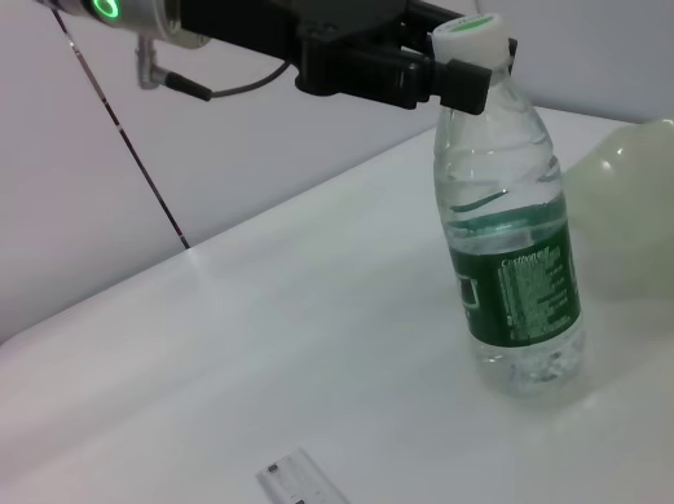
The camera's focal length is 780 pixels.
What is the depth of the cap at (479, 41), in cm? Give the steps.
Actual size: about 3.2 cm
Edge pixels: (432, 41), (509, 41)
Apparent size = 509 - 432 = 77 px
Depth = focal length * actual size / apparent size = 780 * 3.2 / 77 = 32.4 cm
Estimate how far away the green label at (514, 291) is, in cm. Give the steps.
Actual size: about 5.6 cm
Edge pixels: (463, 302), (575, 279)
Apparent size = sqrt((575 - 463)^2 + (302 - 279)^2) = 114 px
Depth = focal length * actual size / apparent size = 780 * 5.6 / 114 = 38.3 cm
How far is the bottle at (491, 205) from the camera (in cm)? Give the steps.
Actual size: about 5.7 cm
Edge pixels: (440, 213), (563, 196)
Apparent size = sqrt((563 - 440)^2 + (213 - 196)^2) = 124 px
Depth = focal length * actual size / apparent size = 780 * 5.7 / 124 = 35.9 cm
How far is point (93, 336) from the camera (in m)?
0.709
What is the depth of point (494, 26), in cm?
32.4
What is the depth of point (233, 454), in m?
0.474
